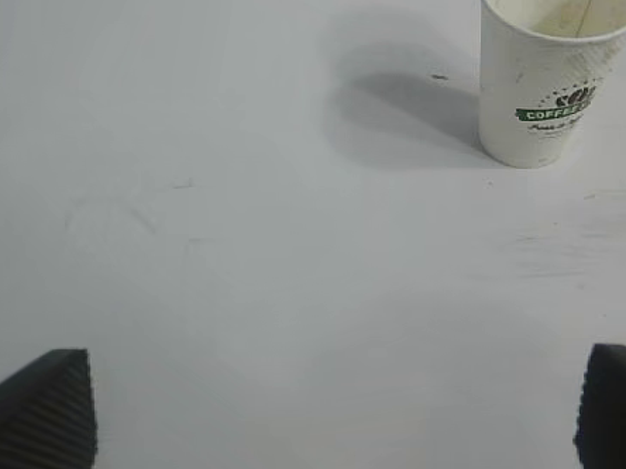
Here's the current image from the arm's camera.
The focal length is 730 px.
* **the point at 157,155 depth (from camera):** 48.4 centimetres.
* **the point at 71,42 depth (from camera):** 55.4 centimetres.
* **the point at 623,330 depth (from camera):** 39.0 centimetres.
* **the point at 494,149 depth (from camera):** 46.4 centimetres.
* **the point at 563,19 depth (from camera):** 44.4 centimetres.
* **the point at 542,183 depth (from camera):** 45.2 centimetres.
